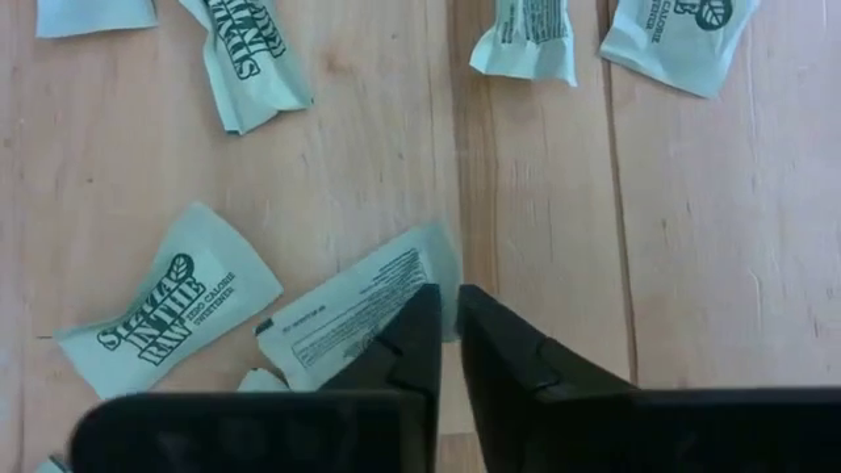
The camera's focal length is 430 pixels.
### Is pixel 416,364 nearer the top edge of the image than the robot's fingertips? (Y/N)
N

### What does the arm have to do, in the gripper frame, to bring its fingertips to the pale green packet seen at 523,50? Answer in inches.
right by 0.7 inches, up by 2.4 inches and forward by 1.1 inches

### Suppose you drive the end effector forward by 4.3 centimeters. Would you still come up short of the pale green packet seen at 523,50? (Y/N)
N

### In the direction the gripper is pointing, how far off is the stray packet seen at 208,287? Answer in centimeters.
1.2 centimeters

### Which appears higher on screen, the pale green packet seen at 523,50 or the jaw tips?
the pale green packet seen at 523,50

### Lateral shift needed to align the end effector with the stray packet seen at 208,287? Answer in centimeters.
left by 7.0 centimeters

